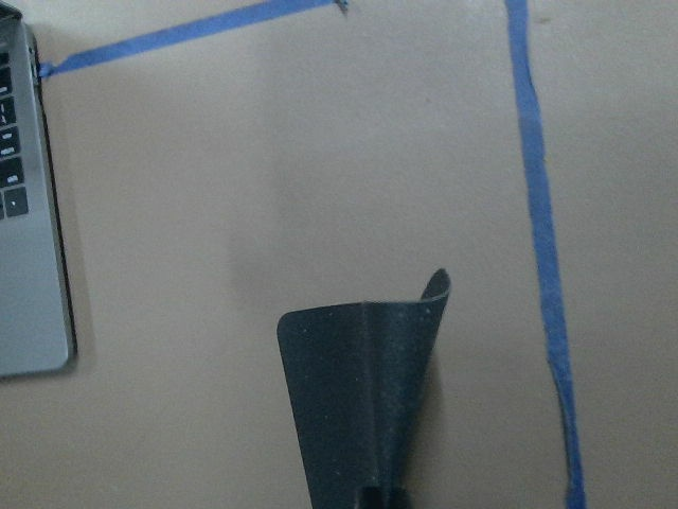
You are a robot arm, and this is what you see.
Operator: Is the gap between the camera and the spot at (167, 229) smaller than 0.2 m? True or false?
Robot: false
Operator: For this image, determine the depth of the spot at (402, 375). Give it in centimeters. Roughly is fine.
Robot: 19 cm
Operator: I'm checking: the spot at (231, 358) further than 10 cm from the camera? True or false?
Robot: true
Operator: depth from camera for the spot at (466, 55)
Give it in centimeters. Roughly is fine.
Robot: 24 cm
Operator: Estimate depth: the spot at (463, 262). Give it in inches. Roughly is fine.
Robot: 9 in
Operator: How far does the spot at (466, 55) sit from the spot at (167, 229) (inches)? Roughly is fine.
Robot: 7 in
